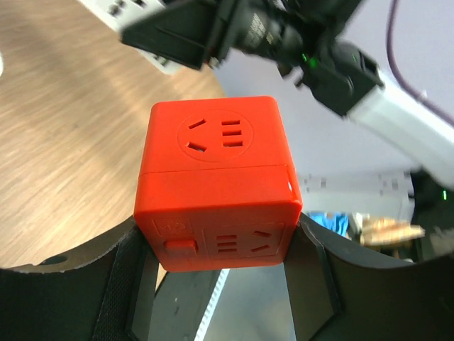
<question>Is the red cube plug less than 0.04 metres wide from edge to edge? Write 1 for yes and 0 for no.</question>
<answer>0</answer>
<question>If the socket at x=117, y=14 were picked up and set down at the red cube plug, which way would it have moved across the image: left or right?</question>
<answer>right</answer>
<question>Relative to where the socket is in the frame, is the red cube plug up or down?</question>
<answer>down</answer>
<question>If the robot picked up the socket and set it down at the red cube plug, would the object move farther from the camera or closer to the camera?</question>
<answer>closer</answer>
